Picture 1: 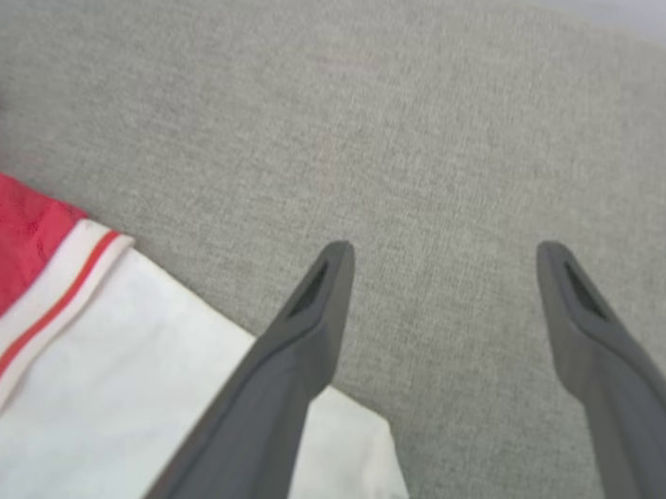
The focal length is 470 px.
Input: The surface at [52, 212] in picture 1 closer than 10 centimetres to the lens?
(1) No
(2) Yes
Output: 1
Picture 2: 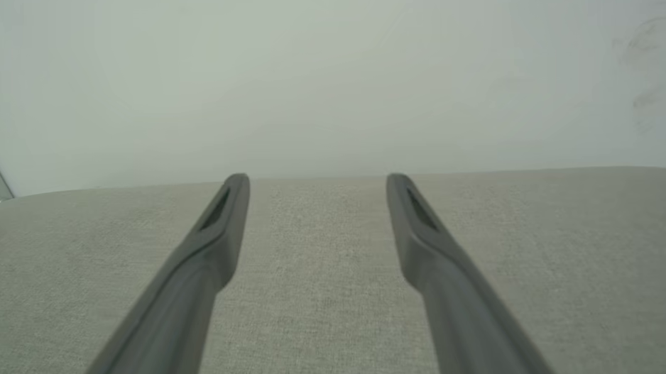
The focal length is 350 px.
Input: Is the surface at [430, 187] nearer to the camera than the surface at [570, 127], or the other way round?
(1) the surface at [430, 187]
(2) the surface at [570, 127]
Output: 1
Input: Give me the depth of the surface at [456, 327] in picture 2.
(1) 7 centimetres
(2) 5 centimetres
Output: 1
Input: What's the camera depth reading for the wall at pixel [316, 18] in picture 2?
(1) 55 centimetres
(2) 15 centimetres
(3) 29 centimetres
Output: 1
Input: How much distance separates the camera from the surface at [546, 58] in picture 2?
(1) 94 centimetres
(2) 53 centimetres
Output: 2
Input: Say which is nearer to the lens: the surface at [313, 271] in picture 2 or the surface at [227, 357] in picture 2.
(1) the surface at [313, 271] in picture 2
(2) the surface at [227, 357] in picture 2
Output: 2
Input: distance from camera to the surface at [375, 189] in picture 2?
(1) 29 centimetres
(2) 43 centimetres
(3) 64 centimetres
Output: 2
